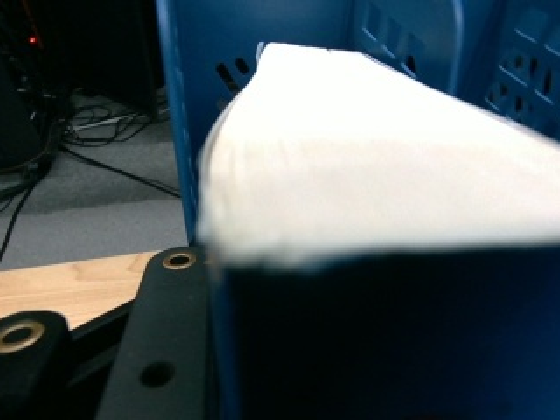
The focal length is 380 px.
Depth of the spot at pixel 97,137 from the viewer in feet? 5.4
Estimate depth: the spot at pixel 126,291. Report lengths in feet. 1.1
Find the depth of the spot at pixel 13,16. Report lengths in feet. 4.6
what is distance between the spot at pixel 97,137 and the spot at pixel 165,158
Report lengths in feet. 1.1
How much distance separates the camera from the spot at pixel 216,63 in feet? 0.6
The spot at pixel 44,32 is less than 6.9 ft from camera, true? Write 1 for yes and 0 for no. 1
What's the camera's distance to the spot at pixel 165,158 in feet? 5.2
Find the distance between the spot at pixel 58,168 and the camera. Report lengths in feet. 4.9
